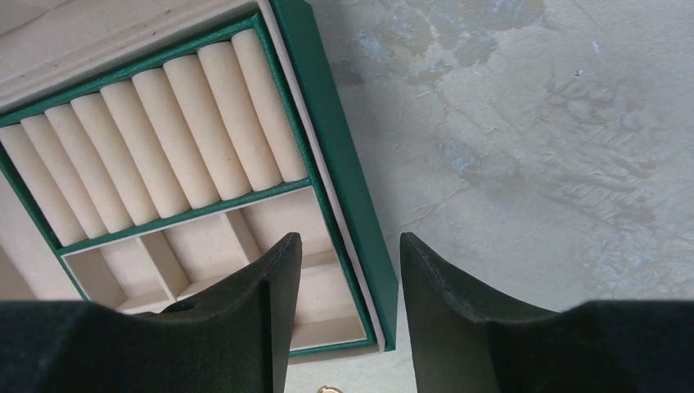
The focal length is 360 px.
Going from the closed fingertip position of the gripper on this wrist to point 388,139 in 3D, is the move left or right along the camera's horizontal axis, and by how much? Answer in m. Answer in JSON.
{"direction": "right", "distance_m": 0.021}

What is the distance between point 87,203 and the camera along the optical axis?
17.7cm

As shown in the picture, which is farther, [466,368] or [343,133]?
[343,133]

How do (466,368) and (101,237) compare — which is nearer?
(466,368)

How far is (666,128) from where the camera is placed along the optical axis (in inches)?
6.99

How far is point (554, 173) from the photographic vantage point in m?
0.193

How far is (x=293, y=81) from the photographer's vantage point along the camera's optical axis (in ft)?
0.443

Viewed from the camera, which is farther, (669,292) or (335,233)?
(669,292)

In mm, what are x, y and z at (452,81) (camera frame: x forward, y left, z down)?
(183, -51, -62)

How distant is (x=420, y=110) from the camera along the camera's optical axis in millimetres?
190

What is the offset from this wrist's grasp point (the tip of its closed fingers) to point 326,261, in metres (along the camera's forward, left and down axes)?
(0.029, 0.012, 0.014)

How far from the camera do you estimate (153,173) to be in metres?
0.164

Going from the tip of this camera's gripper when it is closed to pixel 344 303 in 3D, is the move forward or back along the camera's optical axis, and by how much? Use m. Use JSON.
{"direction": "forward", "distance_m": 0.037}

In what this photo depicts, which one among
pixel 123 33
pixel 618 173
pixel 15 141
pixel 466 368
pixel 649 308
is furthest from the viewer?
pixel 618 173

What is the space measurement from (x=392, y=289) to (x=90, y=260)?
0.170 m

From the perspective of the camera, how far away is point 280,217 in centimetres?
17.6

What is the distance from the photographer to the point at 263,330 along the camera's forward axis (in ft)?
0.279

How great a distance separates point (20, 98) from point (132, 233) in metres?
0.073

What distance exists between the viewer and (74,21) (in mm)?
137

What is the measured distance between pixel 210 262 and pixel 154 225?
35 mm

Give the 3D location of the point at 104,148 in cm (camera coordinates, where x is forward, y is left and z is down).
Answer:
(16.6, 11.8, -2.5)

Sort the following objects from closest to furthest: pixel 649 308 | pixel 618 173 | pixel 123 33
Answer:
pixel 649 308 → pixel 123 33 → pixel 618 173

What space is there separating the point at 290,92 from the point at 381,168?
0.080 m

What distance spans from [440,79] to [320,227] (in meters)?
0.098

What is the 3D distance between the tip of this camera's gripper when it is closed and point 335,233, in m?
0.012

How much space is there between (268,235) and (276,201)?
21mm

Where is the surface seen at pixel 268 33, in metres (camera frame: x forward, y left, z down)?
(0.132, 0.032, -0.063)
